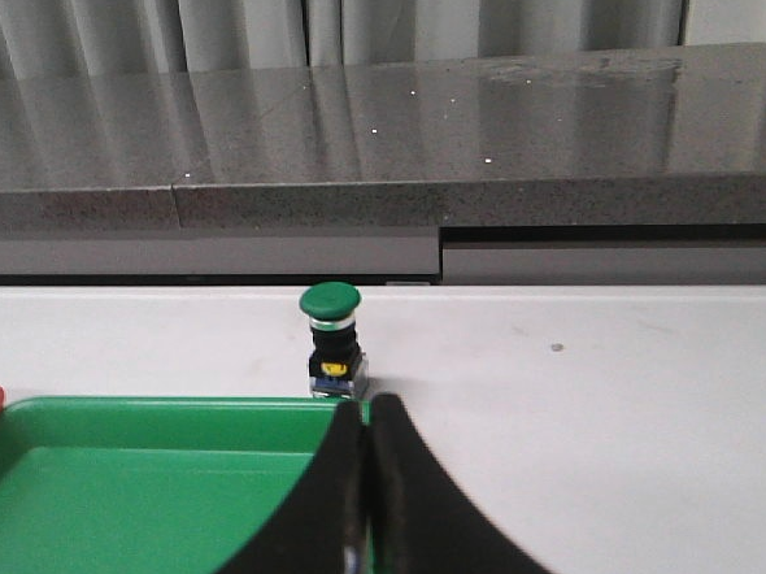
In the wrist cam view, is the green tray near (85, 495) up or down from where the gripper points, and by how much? 17.5 cm down
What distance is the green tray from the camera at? 36.5 cm
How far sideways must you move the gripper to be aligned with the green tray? 16.1 cm to the left
